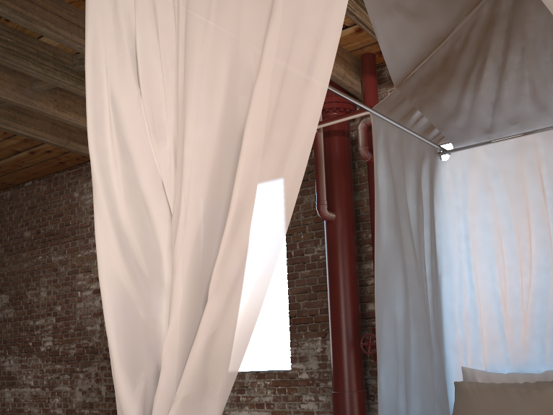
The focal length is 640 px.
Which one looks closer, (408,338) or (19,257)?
(408,338)

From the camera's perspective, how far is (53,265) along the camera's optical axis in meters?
7.91

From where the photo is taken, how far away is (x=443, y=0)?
262 cm

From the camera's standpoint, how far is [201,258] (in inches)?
54.1

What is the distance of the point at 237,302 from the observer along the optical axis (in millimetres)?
1345

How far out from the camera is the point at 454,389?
129 inches

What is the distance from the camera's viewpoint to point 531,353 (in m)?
2.97

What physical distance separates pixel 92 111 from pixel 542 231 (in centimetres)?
231

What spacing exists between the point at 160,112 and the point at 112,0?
33cm

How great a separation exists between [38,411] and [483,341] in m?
6.22

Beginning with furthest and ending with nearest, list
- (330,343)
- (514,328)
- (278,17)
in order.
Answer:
1. (330,343)
2. (514,328)
3. (278,17)

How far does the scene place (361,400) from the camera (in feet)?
15.6

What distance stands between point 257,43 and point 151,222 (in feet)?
1.60

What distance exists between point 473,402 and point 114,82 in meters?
2.20

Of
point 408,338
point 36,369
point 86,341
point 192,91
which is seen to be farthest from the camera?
point 36,369

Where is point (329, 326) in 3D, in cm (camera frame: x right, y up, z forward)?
(42, -94, 497)

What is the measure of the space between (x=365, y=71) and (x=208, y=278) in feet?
13.3

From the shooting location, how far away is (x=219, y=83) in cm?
141

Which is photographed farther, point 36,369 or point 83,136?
point 36,369

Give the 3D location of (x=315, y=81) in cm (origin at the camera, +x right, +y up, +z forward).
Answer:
(8, 25, 131)

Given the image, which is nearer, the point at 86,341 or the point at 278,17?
the point at 278,17

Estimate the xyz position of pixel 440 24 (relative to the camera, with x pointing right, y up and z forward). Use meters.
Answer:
(0.68, 0.76, 2.68)

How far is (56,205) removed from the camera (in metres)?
8.05
